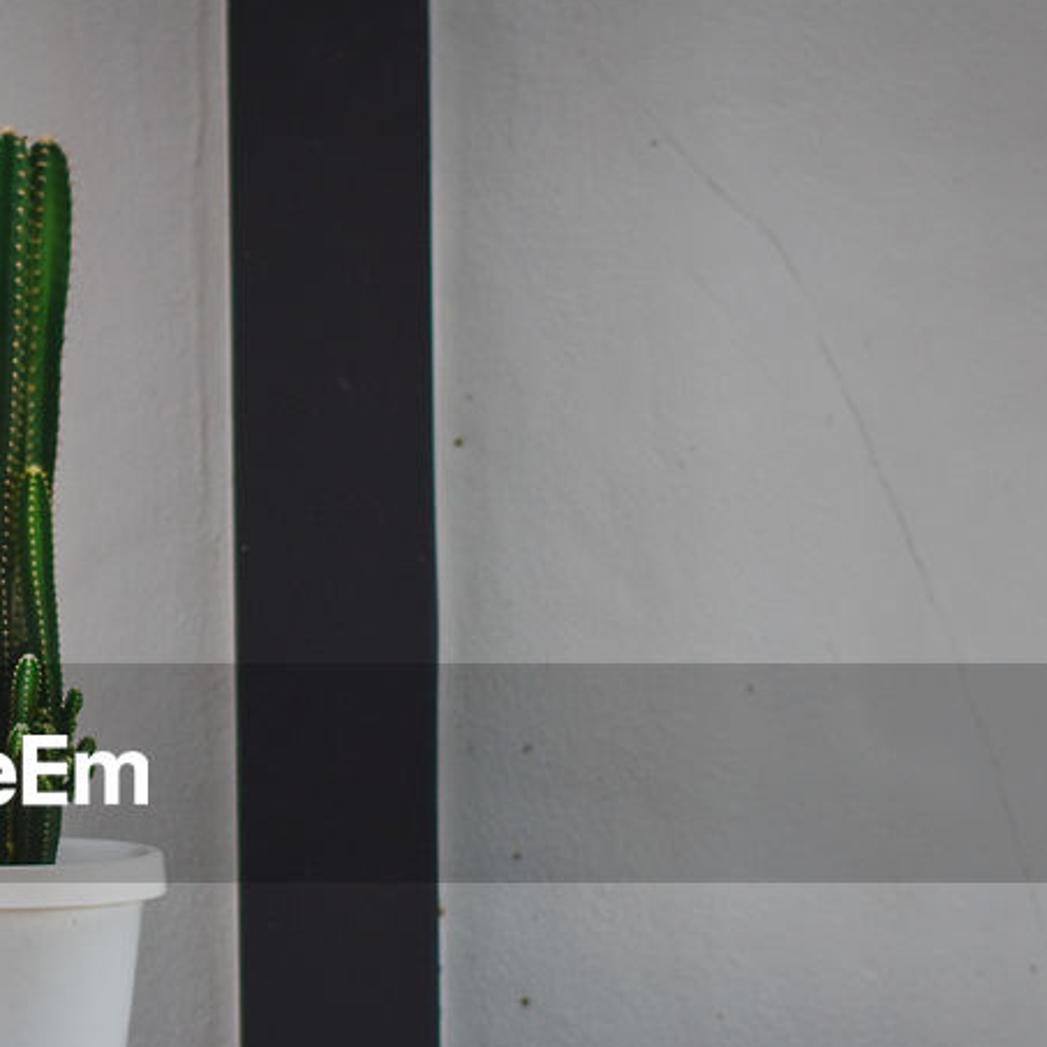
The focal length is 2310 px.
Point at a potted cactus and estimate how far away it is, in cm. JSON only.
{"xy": [12, 874], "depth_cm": 102.0}
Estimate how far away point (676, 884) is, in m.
1.25
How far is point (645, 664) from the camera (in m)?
1.25
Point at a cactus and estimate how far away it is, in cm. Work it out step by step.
Pixel: (10, 495)
Edges: (5, 858), (17, 135)
Size in pixels = sqrt((17 - 5)^2 + (858 - 135)^2) = 723 px
Real size ≈ 33.1 cm
Distance = focal length * real size / size in pixels = 2310 * 33.1 / 723 = 105.8 cm
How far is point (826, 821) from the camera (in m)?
1.25
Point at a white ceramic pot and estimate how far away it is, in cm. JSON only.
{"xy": [8, 985], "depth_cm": 101.9}
